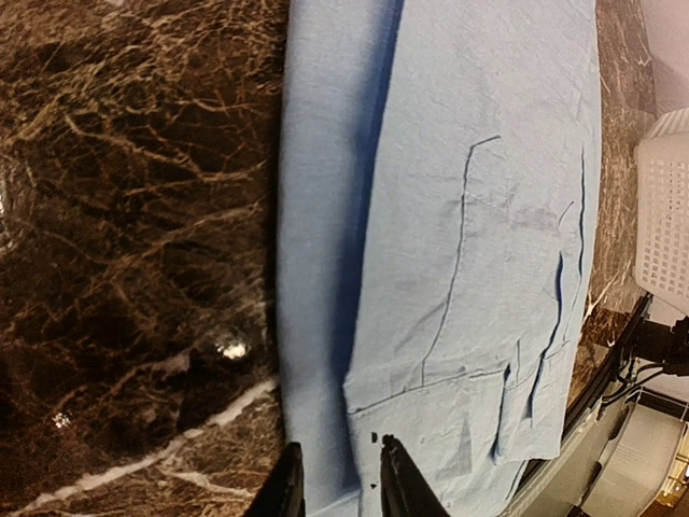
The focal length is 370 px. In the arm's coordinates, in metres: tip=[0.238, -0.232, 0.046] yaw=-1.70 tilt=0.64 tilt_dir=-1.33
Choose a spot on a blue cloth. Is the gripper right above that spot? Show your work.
Blue cloth: at (472, 275)
Where the gripper would land: (288, 404)
Error right in the image ≈ 0.091 m
Error up in the image ≈ 0.032 m
Image right, in the arm's axes = (cos(yaw), sin(yaw)) = (cos(-1.70), sin(-1.70)) = (-0.129, -0.992)
Image up, in the arm's axes = (-sin(yaw), cos(yaw)) = (0.992, -0.129)
Move = error right × image right + error up × image up = 0.091 × (-0.129, -0.992) + 0.032 × (0.992, -0.129) = (0.020, -0.094) m
Target = tip + move = (0.238, -0.232) + (0.020, -0.094) = (0.258, -0.326) m
Length of the move = √(0.020² + (-0.094)²) = 0.096 m
Lined up (within 0.02 m)? 0.096 ≥ 0.02, so no
